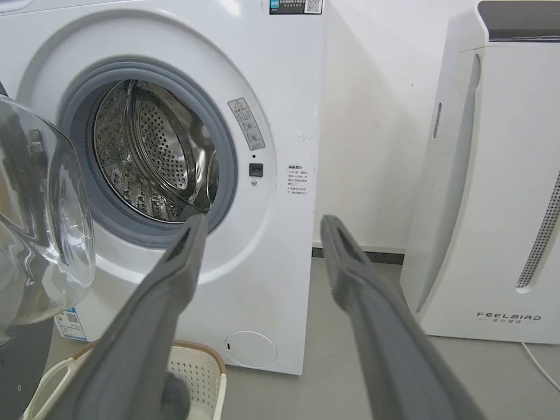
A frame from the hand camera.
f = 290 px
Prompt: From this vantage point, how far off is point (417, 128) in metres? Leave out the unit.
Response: 0.880

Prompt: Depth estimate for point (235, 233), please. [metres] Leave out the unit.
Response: 0.517

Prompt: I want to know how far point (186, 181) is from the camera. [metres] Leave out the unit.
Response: 0.891

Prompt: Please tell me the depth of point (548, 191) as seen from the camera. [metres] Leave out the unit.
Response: 0.565

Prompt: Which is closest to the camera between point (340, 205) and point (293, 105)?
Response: point (293, 105)

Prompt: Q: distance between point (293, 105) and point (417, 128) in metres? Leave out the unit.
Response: 0.622

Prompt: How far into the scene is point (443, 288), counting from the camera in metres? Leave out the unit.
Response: 0.688

